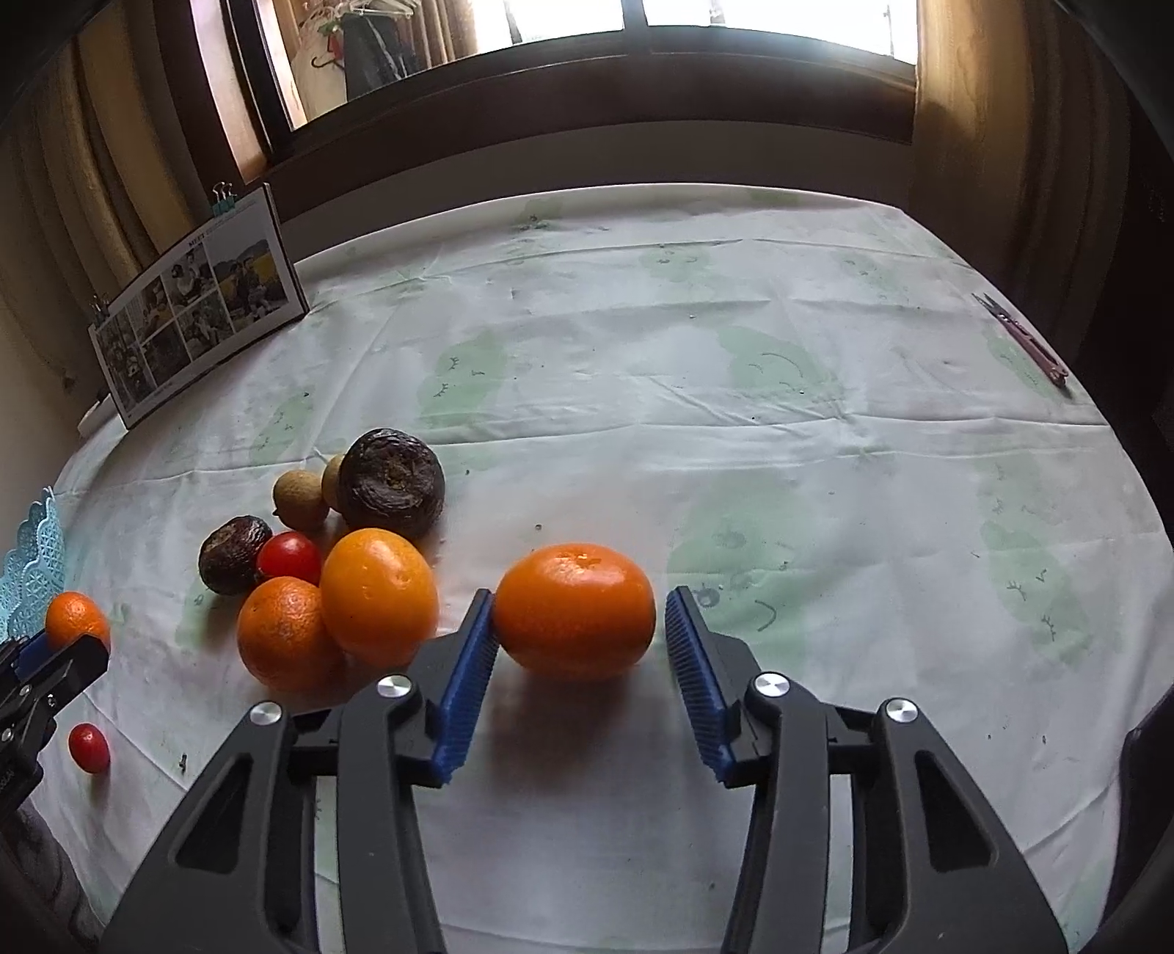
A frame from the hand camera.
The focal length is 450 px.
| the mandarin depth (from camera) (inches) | 4.0 |
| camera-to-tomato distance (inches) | 5.5 |
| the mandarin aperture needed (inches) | 1.6 |
